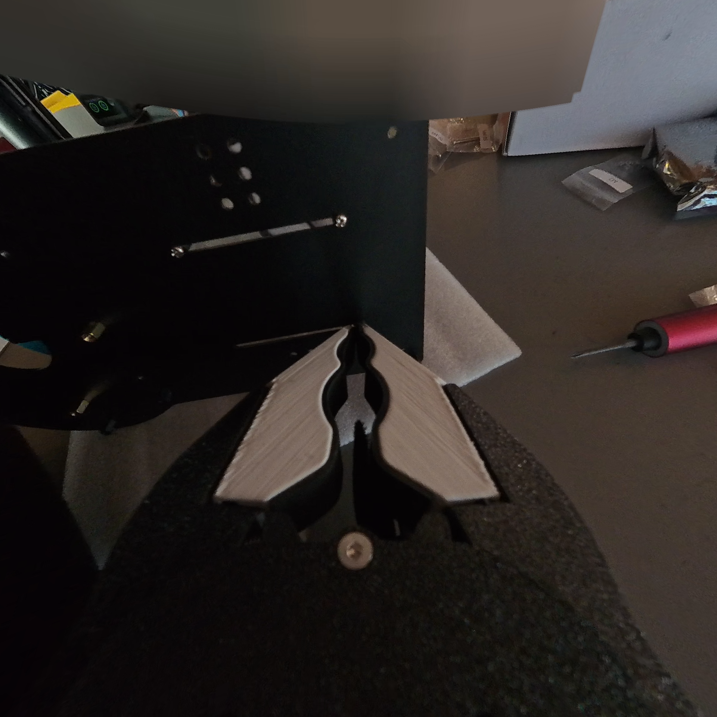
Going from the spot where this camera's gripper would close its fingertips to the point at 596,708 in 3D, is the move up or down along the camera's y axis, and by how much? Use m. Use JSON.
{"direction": "down", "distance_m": 0.058}

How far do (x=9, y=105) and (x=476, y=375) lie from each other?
1.649 feet

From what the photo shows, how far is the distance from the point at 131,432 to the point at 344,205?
19.7 cm

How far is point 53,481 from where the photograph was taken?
0.630 ft

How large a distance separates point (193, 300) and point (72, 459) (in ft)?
0.52

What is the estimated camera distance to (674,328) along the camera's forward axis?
0.15 metres

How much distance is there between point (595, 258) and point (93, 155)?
258 mm

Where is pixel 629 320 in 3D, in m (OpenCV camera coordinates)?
(0.156, -0.022, 0.172)

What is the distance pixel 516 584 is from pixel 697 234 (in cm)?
26.4

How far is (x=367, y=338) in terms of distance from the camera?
12.2 centimetres

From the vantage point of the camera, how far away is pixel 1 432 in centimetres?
17.9

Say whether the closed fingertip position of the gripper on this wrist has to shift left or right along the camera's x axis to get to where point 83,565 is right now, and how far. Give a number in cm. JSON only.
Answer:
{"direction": "left", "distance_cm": 14.6}

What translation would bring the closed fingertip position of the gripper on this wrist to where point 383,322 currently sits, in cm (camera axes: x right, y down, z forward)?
(1.3, -0.3, 0.1)

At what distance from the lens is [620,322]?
0.568 feet

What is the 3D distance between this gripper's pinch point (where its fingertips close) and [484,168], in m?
0.22

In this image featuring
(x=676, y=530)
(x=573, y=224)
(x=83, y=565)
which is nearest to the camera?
(x=676, y=530)

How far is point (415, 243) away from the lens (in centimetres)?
12.5

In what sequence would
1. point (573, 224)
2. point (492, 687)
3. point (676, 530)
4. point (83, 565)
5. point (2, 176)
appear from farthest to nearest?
1. point (573, 224)
2. point (83, 565)
3. point (676, 530)
4. point (2, 176)
5. point (492, 687)

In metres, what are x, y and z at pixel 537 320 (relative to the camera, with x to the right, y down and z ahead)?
(0.109, -0.023, 0.184)

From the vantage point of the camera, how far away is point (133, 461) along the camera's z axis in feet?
0.61

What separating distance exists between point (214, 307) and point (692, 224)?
29.5 centimetres

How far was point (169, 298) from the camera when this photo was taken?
0.14 m

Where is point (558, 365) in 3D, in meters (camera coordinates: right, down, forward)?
(0.112, 0.004, 0.168)

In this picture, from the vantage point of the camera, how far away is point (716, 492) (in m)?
0.13

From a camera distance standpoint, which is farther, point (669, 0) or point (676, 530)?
point (669, 0)

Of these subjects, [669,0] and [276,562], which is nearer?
[276,562]

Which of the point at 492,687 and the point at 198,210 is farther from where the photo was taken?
the point at 198,210
